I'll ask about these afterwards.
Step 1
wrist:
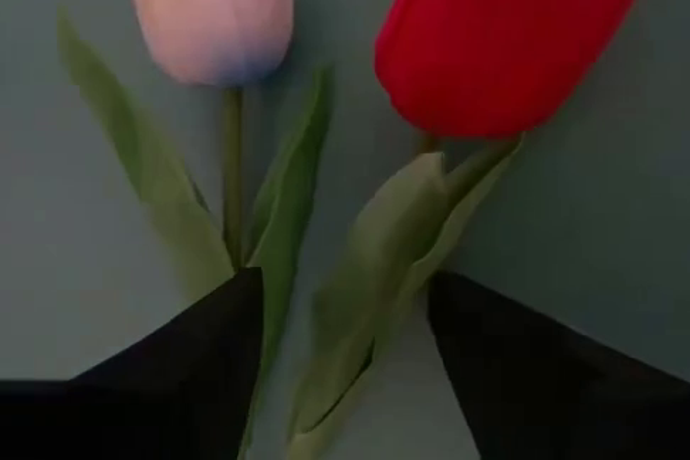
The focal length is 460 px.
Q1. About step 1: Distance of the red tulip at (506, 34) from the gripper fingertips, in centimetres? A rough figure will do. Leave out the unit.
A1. 6

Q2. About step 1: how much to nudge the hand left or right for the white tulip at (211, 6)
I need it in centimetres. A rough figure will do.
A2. left by 3

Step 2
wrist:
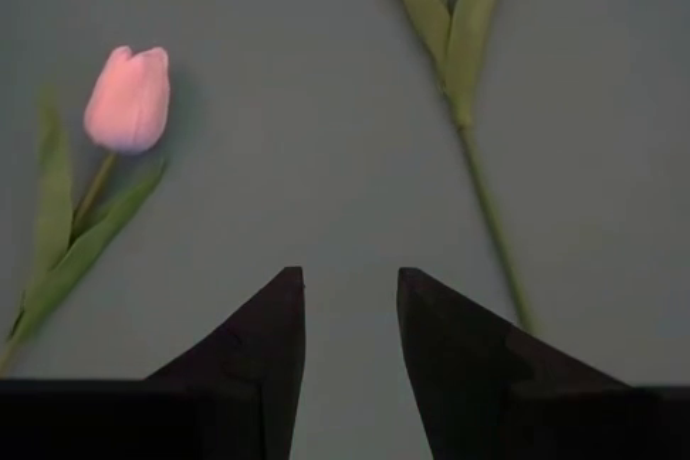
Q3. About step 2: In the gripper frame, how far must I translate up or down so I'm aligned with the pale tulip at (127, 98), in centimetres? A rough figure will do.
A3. up by 3

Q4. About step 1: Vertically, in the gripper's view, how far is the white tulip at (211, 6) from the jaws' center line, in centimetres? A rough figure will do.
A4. up by 6

